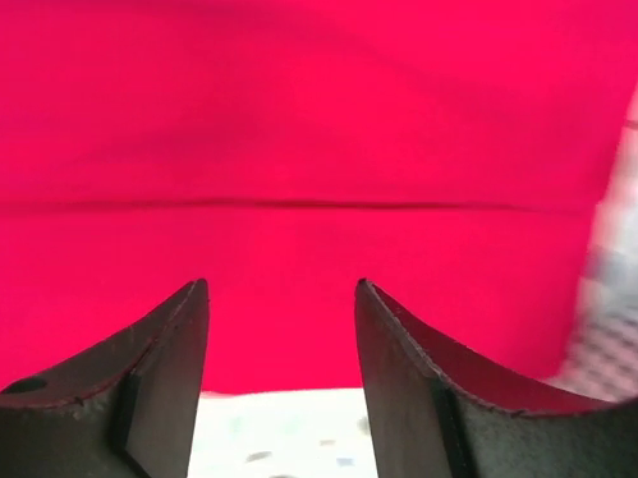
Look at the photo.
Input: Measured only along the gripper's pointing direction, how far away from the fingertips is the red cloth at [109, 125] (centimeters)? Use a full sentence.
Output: The axial distance from the jaws to the red cloth at [109, 125] is 10.2 centimeters.
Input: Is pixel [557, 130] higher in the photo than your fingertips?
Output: Yes.
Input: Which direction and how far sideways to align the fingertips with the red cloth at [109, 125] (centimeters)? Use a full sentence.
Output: The off-center distance of the red cloth at [109, 125] from the gripper centerline is 7.9 centimeters left.
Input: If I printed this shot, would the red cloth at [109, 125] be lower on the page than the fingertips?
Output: No.
